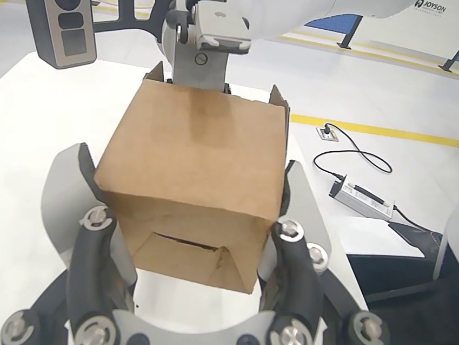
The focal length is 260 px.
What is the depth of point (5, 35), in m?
1.928
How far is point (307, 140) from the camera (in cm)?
159.0
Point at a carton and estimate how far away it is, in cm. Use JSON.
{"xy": [201, 156], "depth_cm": 11.5}
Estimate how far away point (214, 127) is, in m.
0.126
